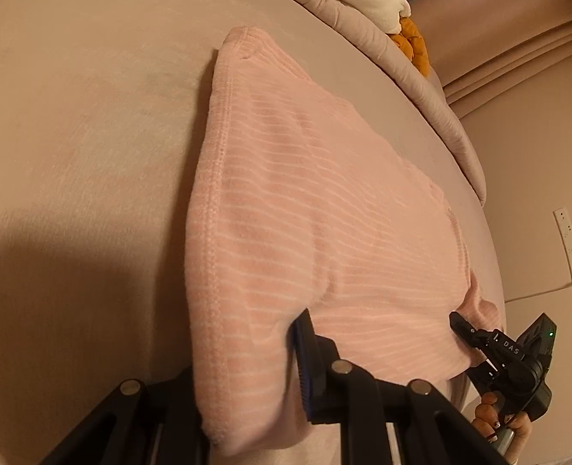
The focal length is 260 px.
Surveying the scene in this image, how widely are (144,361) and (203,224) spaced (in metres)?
0.052

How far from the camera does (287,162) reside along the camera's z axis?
127mm

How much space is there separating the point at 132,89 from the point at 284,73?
12.1cm

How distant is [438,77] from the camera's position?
117.8 cm

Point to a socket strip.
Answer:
[570,245]

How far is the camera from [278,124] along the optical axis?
136 millimetres

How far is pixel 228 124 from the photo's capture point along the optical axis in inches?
4.38

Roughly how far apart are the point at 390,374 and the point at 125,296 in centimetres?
15.3

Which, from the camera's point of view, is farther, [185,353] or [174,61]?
[174,61]

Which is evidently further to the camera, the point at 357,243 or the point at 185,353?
the point at 357,243

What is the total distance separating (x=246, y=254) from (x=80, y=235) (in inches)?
2.45

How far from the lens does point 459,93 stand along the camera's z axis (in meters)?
1.216

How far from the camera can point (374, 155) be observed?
221 millimetres

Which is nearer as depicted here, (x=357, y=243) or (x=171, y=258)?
(x=171, y=258)

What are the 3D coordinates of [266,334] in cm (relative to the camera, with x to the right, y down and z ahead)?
(-0.7, 3.6, 8.7)

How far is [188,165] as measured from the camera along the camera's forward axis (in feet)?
0.364

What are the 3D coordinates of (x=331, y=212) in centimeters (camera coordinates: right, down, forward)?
(2.4, -1.1, 13.8)

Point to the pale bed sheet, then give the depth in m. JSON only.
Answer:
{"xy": [60, 164], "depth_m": 0.072}

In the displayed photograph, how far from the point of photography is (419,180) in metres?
0.287
